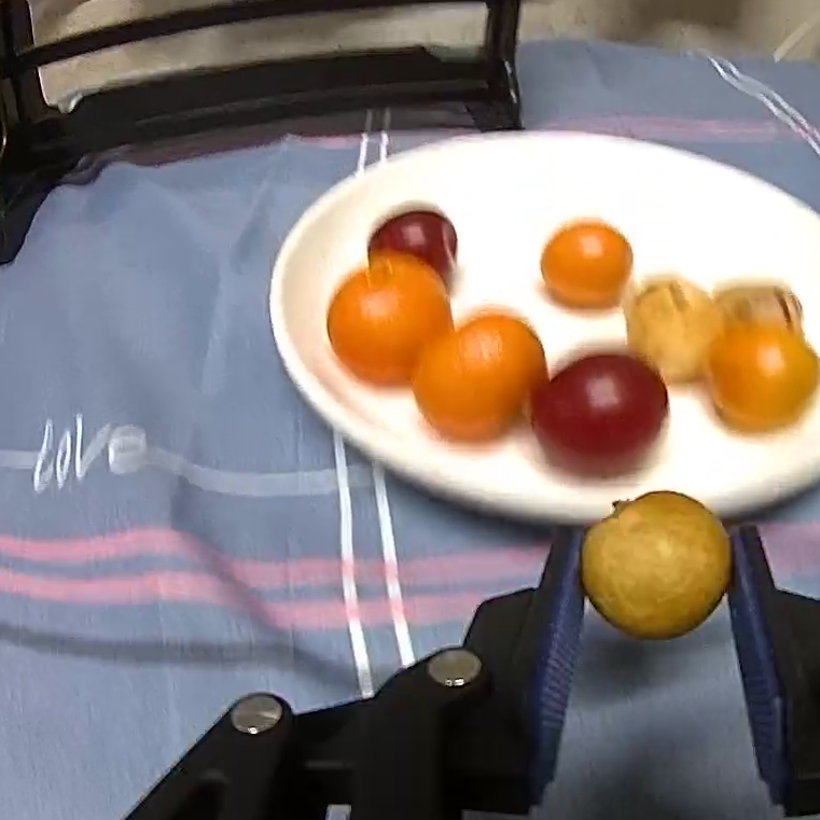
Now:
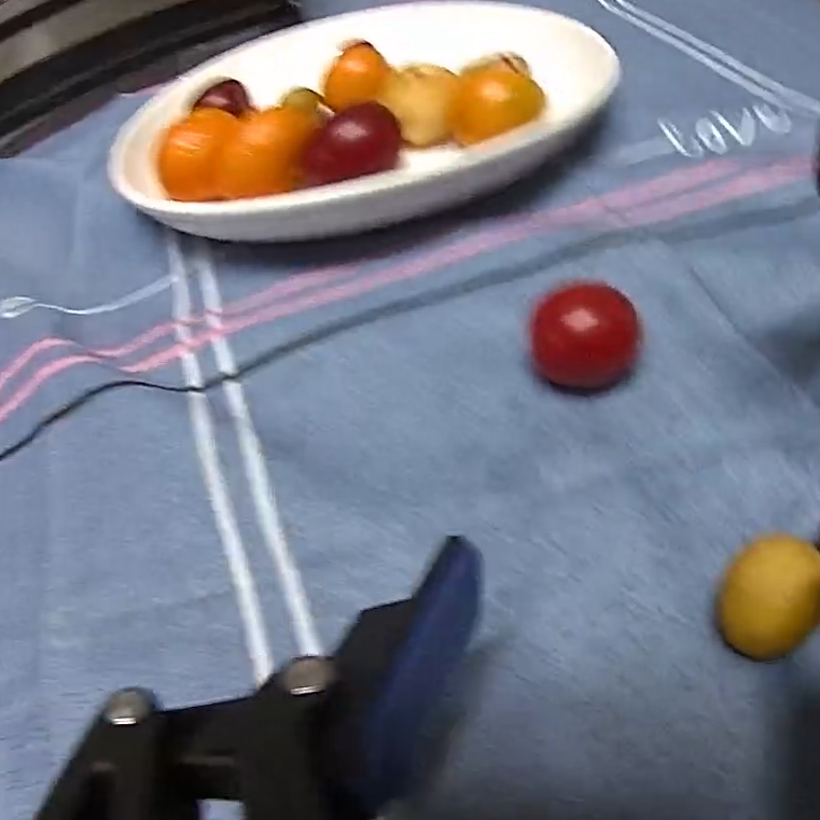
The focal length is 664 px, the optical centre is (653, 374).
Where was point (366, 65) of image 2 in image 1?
[606, 249]
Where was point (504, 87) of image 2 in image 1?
[783, 354]
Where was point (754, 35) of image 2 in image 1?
out of view
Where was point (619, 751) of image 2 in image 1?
out of view
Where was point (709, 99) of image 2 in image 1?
out of view
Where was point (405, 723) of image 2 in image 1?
on the gripper
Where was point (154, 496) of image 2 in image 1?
out of view
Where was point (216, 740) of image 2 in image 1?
on the gripper
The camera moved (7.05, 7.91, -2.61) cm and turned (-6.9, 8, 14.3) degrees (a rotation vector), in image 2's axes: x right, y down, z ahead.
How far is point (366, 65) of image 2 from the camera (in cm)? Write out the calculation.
Same point in image 1: (606, 249)
Lens distortion: too large to triangulate
Estimated depth ≈ 27.8 cm
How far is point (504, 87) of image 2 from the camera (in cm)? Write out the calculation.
Same point in image 1: (783, 354)
Lens distortion: too large to triangulate
Estimated depth ≈ 25.1 cm
